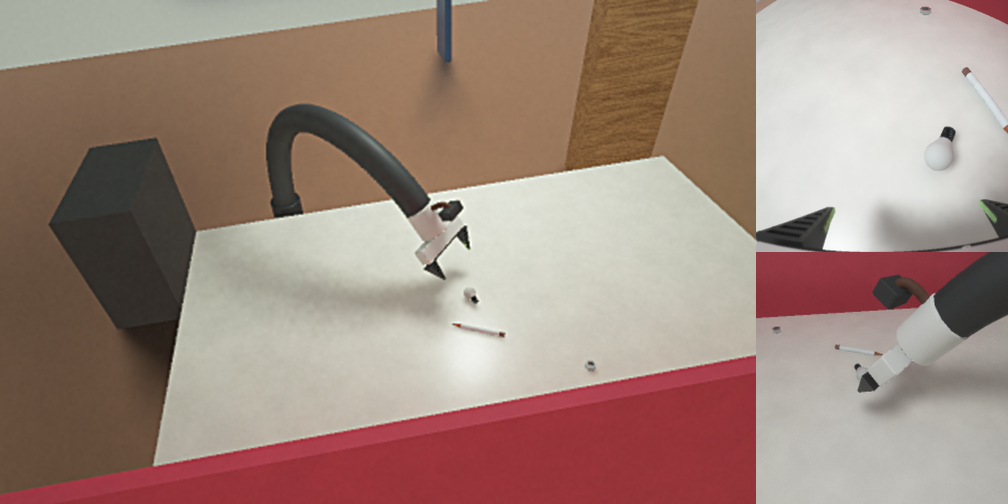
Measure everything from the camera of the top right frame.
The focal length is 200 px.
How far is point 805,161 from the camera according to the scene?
8.34 inches

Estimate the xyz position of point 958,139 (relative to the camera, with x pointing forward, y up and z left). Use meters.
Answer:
(0.202, -0.015, -0.083)

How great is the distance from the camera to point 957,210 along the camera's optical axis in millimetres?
166

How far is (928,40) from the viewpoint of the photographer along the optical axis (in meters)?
0.29

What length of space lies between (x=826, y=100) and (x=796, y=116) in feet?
0.15

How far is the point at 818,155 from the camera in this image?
0.21m

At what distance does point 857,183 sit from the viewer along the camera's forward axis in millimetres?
192

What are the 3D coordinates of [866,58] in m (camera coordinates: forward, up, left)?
(0.285, 0.102, 0.024)

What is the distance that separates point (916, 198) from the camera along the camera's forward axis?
0.583 ft

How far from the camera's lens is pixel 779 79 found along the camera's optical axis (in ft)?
0.96

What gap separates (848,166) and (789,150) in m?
0.08

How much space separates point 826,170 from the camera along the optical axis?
20.4 centimetres

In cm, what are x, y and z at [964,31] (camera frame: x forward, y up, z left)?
(29.8, 16.7, -14.5)

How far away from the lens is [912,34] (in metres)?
0.30
